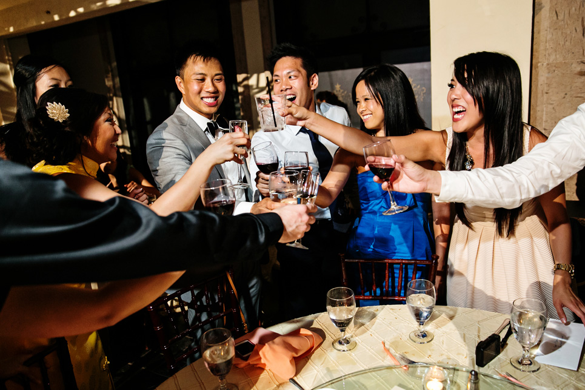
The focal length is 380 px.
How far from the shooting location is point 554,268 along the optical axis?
1977 millimetres

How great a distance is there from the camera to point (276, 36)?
4.48 m

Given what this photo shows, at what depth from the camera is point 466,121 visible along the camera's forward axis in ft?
6.82

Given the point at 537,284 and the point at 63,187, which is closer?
the point at 63,187

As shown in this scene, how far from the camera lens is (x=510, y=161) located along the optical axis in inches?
80.9

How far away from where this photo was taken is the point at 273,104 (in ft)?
6.56

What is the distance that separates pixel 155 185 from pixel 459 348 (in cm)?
399

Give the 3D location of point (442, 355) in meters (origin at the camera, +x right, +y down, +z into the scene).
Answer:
(0.54, 0.58, 1.37)

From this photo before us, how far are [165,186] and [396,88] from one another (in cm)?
161

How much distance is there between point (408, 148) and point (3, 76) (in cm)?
648

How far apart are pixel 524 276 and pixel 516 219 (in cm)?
31

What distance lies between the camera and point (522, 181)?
165cm

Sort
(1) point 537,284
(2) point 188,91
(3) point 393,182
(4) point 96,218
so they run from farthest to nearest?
(2) point 188,91, (1) point 537,284, (3) point 393,182, (4) point 96,218

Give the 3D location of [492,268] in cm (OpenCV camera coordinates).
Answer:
(111, 41, 212)

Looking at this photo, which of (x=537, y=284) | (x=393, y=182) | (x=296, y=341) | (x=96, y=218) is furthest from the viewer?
(x=537, y=284)

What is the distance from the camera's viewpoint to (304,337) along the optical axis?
1410 mm

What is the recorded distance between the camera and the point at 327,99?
4418 millimetres

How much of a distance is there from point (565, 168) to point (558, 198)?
14.5 inches

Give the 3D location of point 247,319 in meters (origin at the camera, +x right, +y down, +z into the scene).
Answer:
(-0.33, 0.90, 2.74)

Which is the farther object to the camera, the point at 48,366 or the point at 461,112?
the point at 461,112

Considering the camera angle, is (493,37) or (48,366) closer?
(48,366)

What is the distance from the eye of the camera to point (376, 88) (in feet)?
8.00

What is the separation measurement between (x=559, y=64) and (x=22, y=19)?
635 cm
